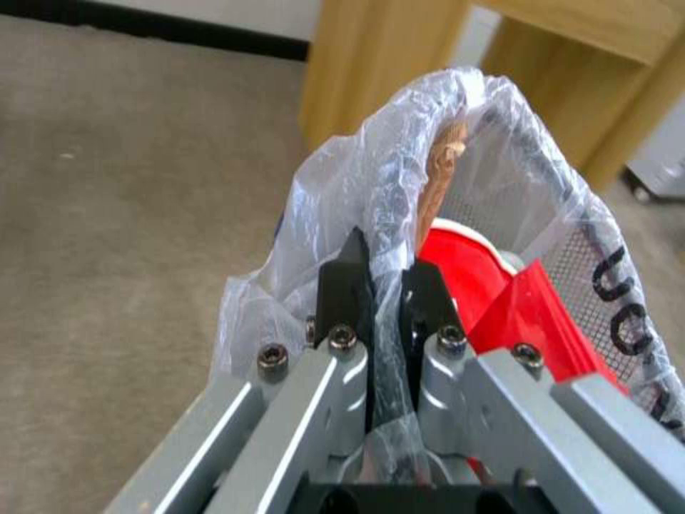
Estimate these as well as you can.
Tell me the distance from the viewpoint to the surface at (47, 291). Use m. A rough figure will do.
About 0.49 meters.

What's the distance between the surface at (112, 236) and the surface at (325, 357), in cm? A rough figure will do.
About 61 centimeters.

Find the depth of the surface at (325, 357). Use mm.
About 84 millimeters.

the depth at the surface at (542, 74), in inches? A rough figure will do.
About 38 inches.

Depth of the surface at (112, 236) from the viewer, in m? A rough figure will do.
About 0.57 meters.

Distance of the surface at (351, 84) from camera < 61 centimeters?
Nope.

